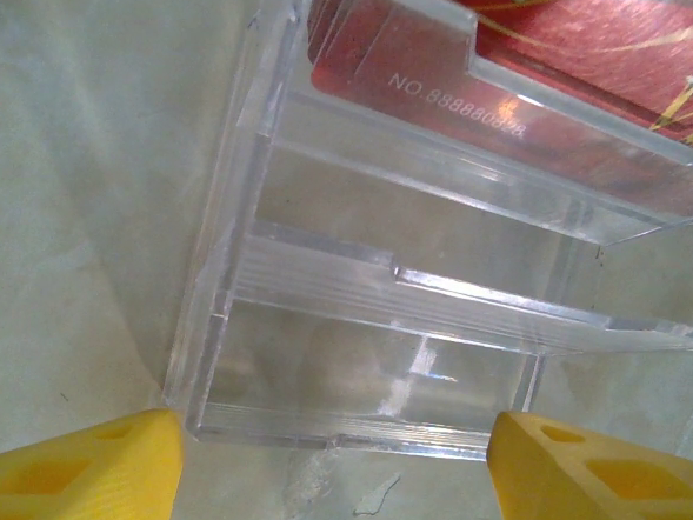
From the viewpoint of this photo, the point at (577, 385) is 151 mm away.
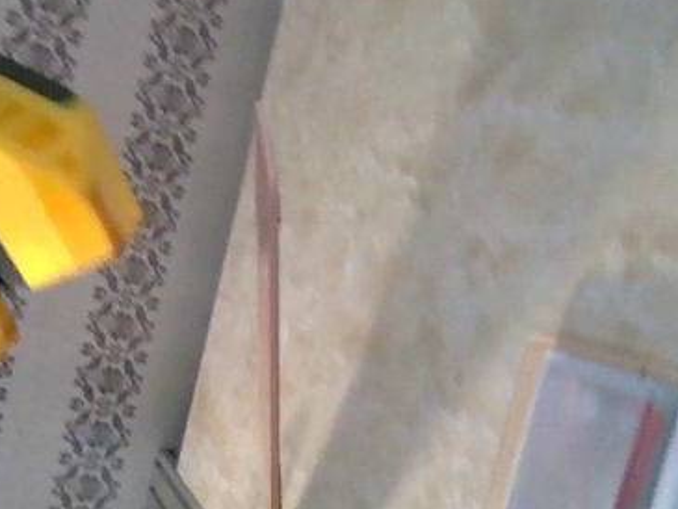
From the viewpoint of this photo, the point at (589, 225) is 325 mm away.
